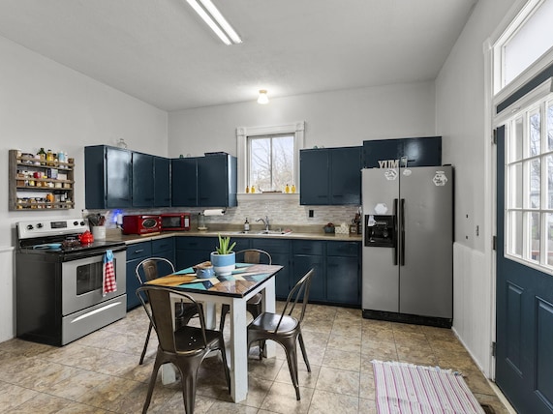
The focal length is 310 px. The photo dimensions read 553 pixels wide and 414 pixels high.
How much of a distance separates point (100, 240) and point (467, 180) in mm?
4214

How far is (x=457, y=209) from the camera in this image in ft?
10.7

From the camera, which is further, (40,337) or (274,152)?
(274,152)

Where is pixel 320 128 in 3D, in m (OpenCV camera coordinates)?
(0.67, -1.22, 4.76)

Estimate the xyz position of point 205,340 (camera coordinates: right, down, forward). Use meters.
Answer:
(-0.46, 0.86, 1.99)

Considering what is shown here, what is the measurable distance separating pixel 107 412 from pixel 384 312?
288 cm

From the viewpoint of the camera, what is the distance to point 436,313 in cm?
343

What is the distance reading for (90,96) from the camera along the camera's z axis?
13.4 feet

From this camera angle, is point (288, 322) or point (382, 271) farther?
point (382, 271)

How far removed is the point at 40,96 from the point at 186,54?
1.73 metres

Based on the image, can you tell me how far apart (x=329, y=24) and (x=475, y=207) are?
2.13m

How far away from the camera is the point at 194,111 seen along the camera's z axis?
5.44m

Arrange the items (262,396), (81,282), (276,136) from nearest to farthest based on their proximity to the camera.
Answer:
(262,396)
(81,282)
(276,136)

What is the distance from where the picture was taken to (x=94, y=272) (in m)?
3.33

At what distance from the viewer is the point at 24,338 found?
3104 mm

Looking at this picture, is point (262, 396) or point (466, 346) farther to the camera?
point (466, 346)

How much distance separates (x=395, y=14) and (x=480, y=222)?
196 centimetres

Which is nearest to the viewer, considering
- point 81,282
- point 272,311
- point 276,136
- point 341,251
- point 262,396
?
point 262,396

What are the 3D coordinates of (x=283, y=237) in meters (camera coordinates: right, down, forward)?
(0.09, 0.42, 4.29)

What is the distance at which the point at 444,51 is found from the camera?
3447mm

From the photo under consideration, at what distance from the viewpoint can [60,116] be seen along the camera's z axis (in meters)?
3.69

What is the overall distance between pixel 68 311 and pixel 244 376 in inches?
79.8

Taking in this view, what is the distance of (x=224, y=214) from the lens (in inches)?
206
